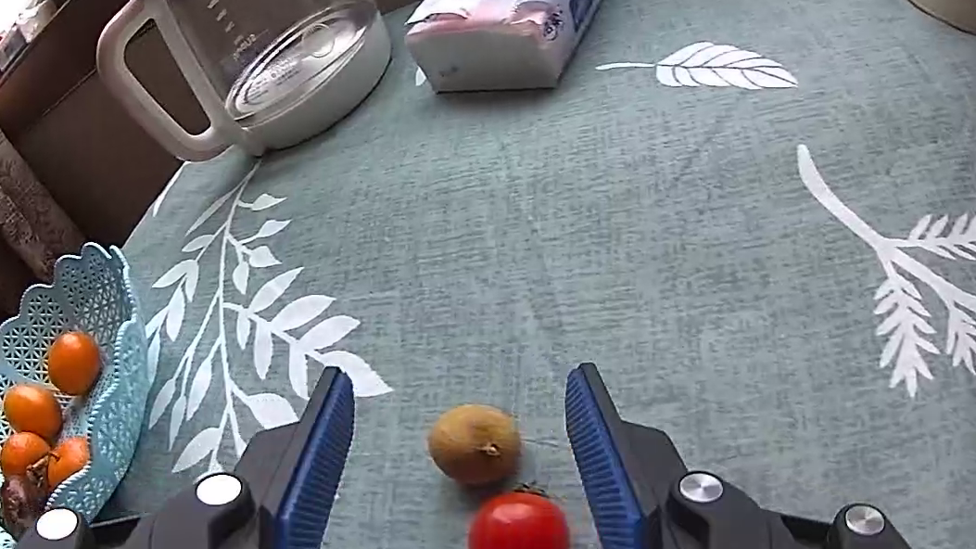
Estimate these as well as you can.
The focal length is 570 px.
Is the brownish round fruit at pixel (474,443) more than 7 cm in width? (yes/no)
No.
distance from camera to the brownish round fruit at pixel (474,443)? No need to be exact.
Approximately 17 cm.
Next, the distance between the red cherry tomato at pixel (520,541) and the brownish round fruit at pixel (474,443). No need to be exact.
approx 4 cm
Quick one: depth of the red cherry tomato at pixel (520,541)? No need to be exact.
It's 14 cm away.
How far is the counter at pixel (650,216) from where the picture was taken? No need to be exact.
I'd estimate 22 cm.
